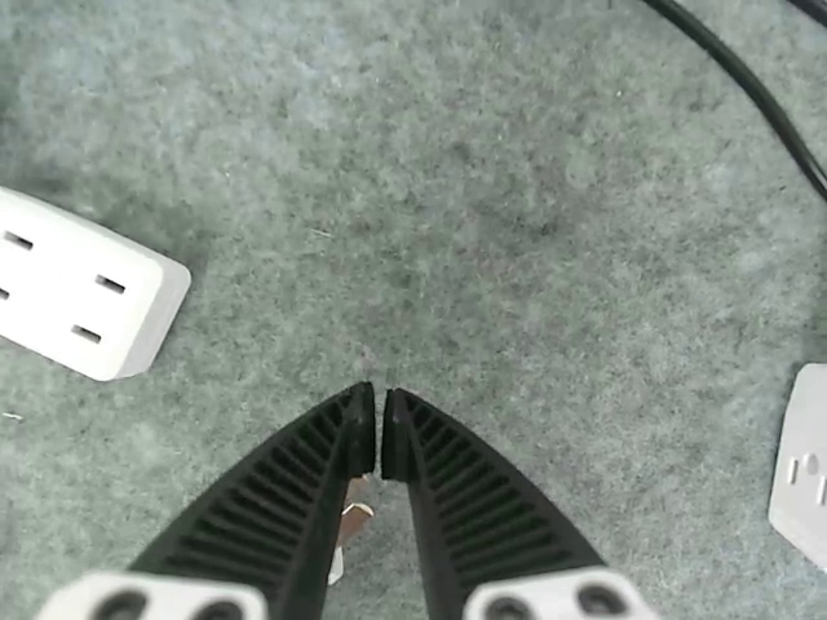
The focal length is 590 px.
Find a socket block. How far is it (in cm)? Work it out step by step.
Pixel: (78, 304)
Opposite edges: (40, 354), (100, 226)
Apparent span = √((100 - 40)² + (354 - 226)²) = 141 px
Real span ≈ 3.1 cm
Distance from the camera = focal length × real span / apparent span = 590 × 3.1 / 141 = 13.0 cm
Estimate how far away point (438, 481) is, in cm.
10.1
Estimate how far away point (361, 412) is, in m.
0.118
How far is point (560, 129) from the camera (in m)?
0.156
